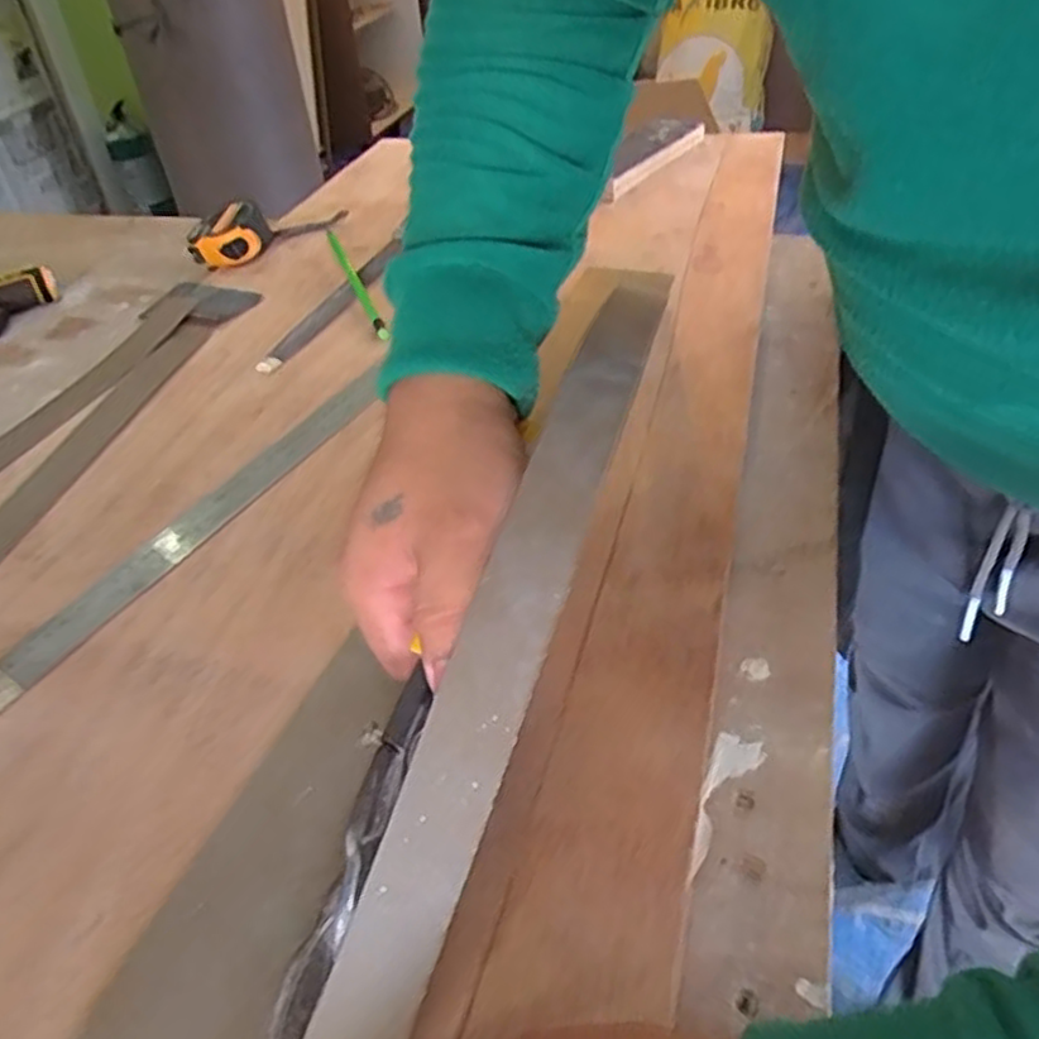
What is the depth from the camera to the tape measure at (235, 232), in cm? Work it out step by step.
Edge pixels: (198, 263), (263, 216)
Physical size across the view ≈ 7.0 cm
Apparent size = √((263 − 198)² + (263 − 216)²) = 80 px
Focal length ≈ 820 px
Distance from the camera = focal length × physical size / apparent size = 820 × 7.0 / 80 = 71.8 cm
